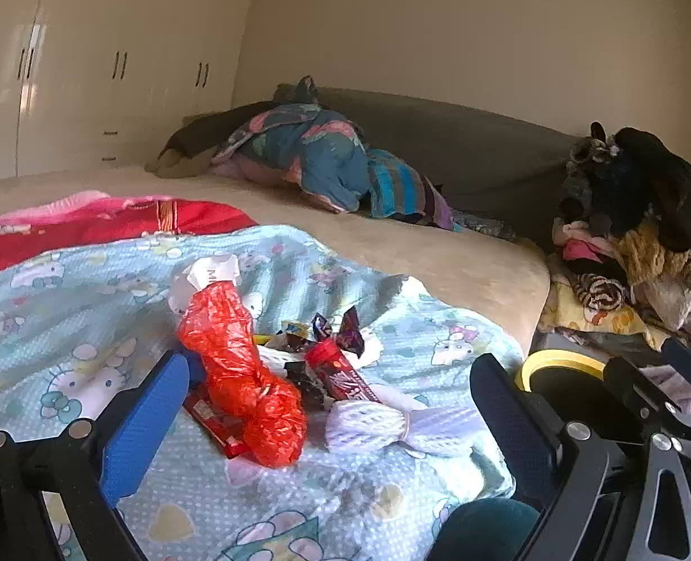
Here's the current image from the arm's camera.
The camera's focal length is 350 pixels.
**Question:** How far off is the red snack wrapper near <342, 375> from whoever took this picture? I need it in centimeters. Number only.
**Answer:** 32.4

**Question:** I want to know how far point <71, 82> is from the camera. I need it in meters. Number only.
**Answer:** 1.596

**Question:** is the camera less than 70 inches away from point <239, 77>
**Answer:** No

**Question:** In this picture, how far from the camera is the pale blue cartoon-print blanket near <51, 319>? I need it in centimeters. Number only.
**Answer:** 31.9

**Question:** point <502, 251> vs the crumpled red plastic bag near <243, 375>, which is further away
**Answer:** point <502, 251>

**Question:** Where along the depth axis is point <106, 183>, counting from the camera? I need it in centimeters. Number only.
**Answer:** 115.1

